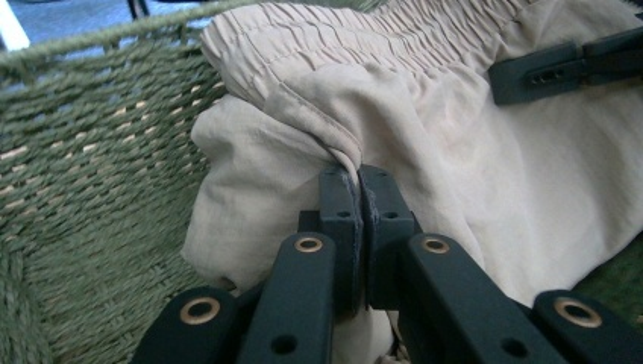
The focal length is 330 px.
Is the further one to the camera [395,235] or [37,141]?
[37,141]

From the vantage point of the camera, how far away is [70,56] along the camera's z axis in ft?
0.420

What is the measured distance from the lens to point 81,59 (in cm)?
13.0

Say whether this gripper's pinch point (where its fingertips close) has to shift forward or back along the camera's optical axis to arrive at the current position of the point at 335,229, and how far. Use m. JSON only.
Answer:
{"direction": "back", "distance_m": 0.032}

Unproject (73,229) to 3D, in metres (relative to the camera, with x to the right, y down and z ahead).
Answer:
(-0.147, 0.028, 0.193)

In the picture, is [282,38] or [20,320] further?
[20,320]

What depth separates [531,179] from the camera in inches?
7.22

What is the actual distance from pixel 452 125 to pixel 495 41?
0.063m

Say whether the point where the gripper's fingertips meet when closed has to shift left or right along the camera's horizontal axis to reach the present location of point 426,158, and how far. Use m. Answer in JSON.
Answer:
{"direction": "right", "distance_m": 0.025}

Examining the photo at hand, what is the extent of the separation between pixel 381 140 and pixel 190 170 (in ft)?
0.513

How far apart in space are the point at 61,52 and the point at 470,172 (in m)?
0.185

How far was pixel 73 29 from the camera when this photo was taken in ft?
4.111

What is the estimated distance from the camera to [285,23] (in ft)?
0.453

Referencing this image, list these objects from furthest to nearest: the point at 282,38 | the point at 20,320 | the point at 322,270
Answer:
the point at 20,320
the point at 282,38
the point at 322,270

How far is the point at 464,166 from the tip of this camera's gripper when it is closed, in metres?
0.084

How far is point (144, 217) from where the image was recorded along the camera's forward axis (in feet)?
0.684

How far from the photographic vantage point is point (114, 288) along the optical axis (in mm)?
182

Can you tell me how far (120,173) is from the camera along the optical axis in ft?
0.614

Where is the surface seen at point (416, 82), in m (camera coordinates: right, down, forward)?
(0.050, -0.052, 0.172)

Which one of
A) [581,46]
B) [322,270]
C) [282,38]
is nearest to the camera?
[322,270]

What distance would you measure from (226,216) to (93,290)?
0.125 m

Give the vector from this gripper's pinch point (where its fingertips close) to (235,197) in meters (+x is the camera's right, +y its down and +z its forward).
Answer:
(-0.040, -0.002, 0.002)

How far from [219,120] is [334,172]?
0.158ft

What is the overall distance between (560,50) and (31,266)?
310 millimetres

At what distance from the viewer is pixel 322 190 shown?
9.3 centimetres

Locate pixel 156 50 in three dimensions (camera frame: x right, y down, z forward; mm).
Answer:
(-74, -59, 147)

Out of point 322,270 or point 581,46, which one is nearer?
point 322,270
